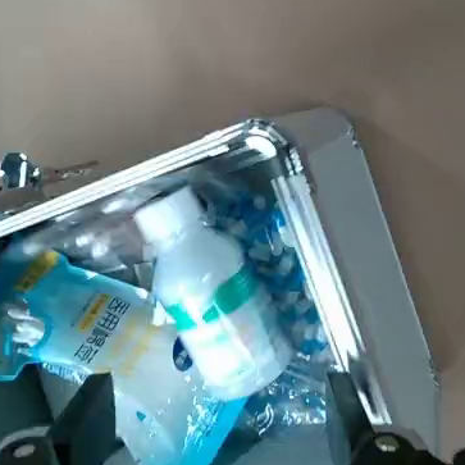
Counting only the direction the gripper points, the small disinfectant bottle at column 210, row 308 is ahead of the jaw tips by 60 mm.
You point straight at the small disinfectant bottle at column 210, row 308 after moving 9 mm to the left and 7 mm up.
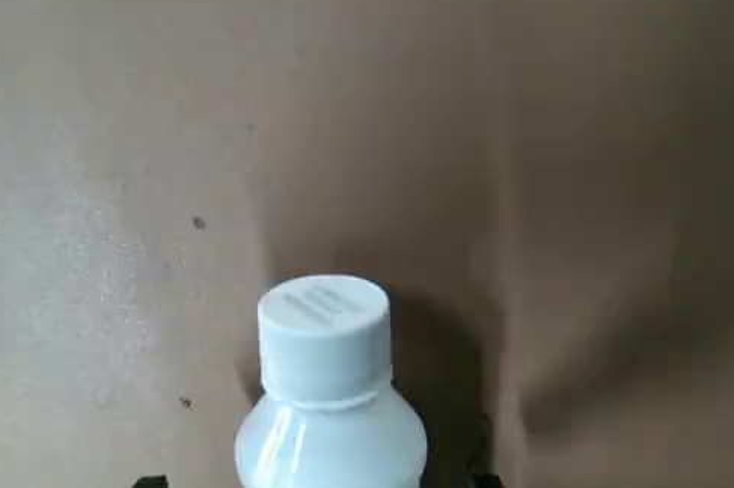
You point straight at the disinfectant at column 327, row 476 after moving 3 mm to the right and 17 mm up.
